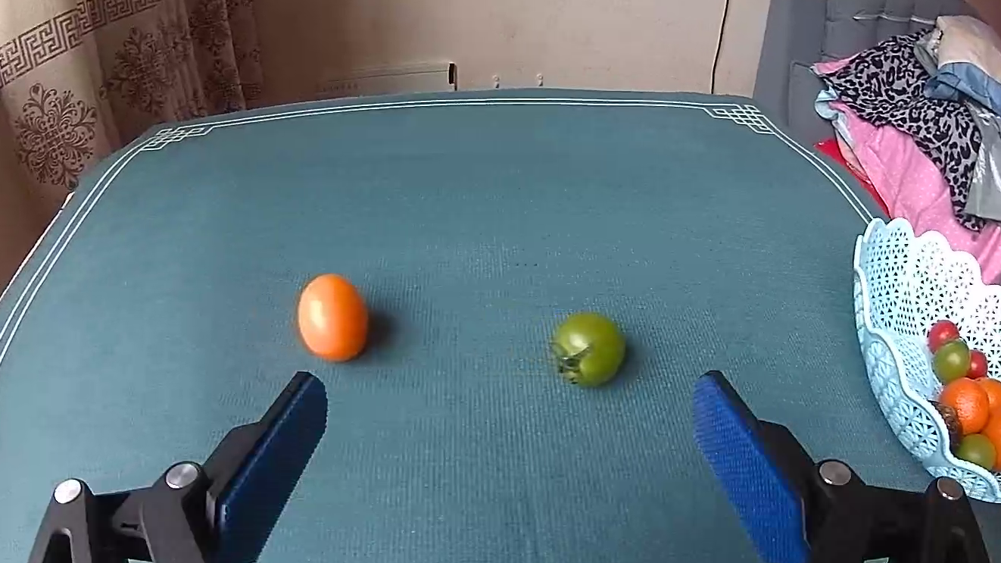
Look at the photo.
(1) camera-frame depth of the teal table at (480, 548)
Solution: Roughly 15.6 centimetres.
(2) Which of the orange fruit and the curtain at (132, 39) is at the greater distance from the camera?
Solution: The curtain is further away.
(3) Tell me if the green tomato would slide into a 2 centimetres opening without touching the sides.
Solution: no
